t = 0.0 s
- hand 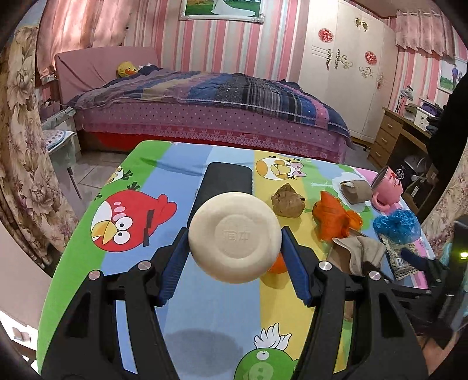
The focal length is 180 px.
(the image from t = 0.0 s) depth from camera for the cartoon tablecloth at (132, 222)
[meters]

0.219 m

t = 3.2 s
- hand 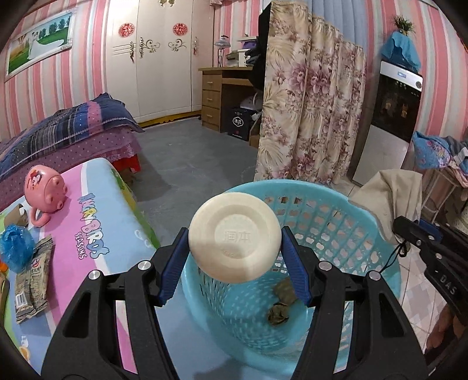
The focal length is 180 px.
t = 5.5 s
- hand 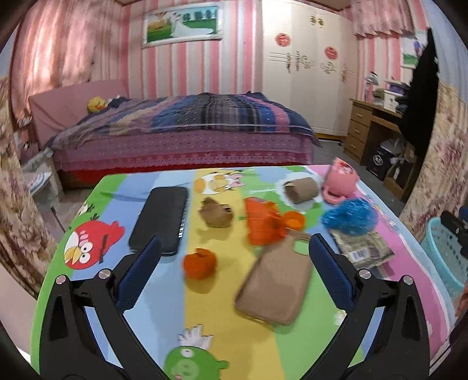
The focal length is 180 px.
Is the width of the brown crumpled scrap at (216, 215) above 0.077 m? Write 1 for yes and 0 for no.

0

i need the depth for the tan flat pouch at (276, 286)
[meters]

0.194 m

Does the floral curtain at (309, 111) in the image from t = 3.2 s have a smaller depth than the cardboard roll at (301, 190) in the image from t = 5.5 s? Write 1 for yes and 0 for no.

0

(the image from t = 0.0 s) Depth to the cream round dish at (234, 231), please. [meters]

0.105 m

